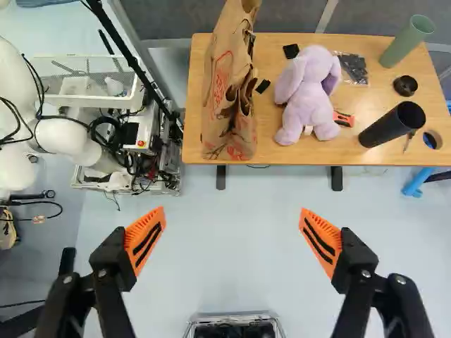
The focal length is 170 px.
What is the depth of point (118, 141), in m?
0.887
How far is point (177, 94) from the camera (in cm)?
118.8
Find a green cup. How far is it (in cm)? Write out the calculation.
Location: (411, 41)
Edge pixels: (398, 33), (412, 49)
Span in pixels = sqrt((412 - 398)^2 + (49 - 33)^2) = 21 px
Actual span ≈ 7.5 cm
Depth = focal length * actual span / span in pixels = 170 * 7.5 / 21 = 60.7 cm
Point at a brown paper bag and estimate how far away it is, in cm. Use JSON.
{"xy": [235, 41], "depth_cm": 36.9}
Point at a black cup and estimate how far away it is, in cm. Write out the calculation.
Location: (406, 117)
Edge pixels: (385, 115), (397, 137)
Span in pixels = sqrt((397 - 385)^2 + (137 - 115)^2) = 25 px
Actual span ≈ 7.5 cm
Depth = focal length * actual span / span in pixels = 170 * 7.5 / 25 = 51.0 cm
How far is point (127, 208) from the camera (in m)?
1.275
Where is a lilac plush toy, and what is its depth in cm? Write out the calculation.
Location: (311, 77)
Edge pixels: (307, 46), (307, 129)
Span in pixels = 129 - 46 = 83 px
Actual span ≈ 24.6 cm
Depth = focal length * actual span / span in pixels = 170 * 24.6 / 83 = 50.4 cm
